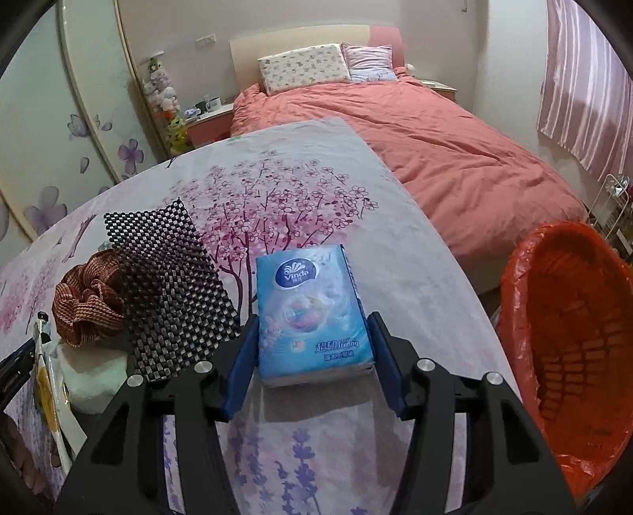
Please estimate how far the salmon cover @ (455,159) lies from the blue tissue pack @ (311,313).
A: 0.86m
B: 1.57m
C: 0.47m
D: 0.25m
A
Please estimate how far the point at (262,239) lies from the point at (174,350).
A: 0.17m
B: 0.10m
B
Please estimate how far the point at (478,81) lies from the point at (231,370).
A: 11.91m
B: 3.31m
C: 6.28m
D: 1.74m
B
Please estimate how far the point at (379,100) lies from the point at (226,439).
A: 3.13m
B: 1.60m
B
Taking 0.05m as the threshold, is the blue tissue pack @ (311,313) beyond it from the camera?
A: Yes
B: No
A
